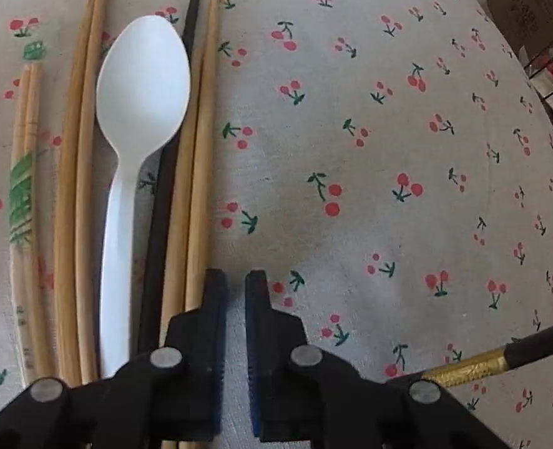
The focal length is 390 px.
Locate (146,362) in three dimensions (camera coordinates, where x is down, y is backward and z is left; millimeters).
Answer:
(31, -78, 28)

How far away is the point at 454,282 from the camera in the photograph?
16.1cm

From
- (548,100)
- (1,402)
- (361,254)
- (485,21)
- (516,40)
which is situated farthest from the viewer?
(516,40)

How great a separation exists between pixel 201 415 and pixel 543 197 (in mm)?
226

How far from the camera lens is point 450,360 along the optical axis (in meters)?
0.152

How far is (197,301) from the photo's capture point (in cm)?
12.1

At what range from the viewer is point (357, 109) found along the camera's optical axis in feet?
0.542

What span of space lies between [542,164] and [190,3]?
228 mm

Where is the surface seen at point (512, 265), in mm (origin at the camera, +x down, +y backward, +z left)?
(25, -176, -126)

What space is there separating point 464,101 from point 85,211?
19.9 centimetres

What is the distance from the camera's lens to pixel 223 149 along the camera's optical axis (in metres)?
0.140

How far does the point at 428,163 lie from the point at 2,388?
19.8 cm

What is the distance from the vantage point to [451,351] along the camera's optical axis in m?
0.153

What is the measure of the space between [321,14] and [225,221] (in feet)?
0.394

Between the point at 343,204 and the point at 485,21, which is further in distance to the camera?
the point at 485,21

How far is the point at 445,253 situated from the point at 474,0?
21.2cm

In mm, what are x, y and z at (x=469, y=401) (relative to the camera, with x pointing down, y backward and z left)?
(84, -150, -92)

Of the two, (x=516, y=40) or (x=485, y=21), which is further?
(x=516, y=40)

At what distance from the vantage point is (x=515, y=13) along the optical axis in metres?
0.730

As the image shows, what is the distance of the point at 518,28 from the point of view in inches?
28.69

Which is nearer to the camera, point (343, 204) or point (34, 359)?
point (34, 359)

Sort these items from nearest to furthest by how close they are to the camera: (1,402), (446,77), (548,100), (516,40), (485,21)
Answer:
(1,402)
(446,77)
(485,21)
(548,100)
(516,40)

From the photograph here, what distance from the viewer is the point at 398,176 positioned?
16.4 cm
